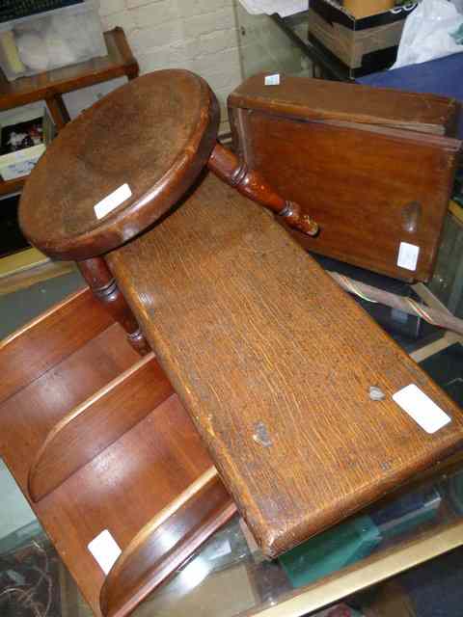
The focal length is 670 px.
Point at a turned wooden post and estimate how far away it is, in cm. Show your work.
Location: (258, 189)
Edges: (211, 154), (316, 233)
Size in pixels = √((316 - 211)² + (233 - 154)²) = 131 px
Physical size ≈ 16.1 cm
Distance from the camera = focal length · physical size / size in pixels = 670 · 16.1 / 131 = 82.3 cm
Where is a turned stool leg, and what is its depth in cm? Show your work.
Location: (113, 300)
Edges: (87, 259), (147, 353)
Size in pixels = √((147 - 87)² + (353 - 259)²) = 112 px
Physical size ≈ 13.7 cm
Distance from the camera = focal length · physical size / size in pixels = 670 · 13.7 / 112 = 82.0 cm
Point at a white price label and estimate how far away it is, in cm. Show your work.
Location: (422, 408)
Edges: (398, 390), (445, 425)
Size in pixels = √((445 - 398)² + (425 - 390)²) = 59 px
Physical size ≈ 5.3 cm
Distance from the camera = focal length · physical size / size in pixels = 670 · 5.3 / 59 = 60.2 cm
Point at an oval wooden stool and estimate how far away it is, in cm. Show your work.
Location: (132, 177)
Edges: (37, 247), (216, 111)
Size in pixels = √((216 - 37)² + (247 - 111)²) = 225 px
Physical size ≈ 25.3 cm
Distance from the camera = focal length · physical size / size in pixels = 670 · 25.3 / 225 = 75.3 cm
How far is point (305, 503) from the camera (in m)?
0.590
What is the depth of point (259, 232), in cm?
77.8
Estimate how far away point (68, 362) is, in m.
0.982
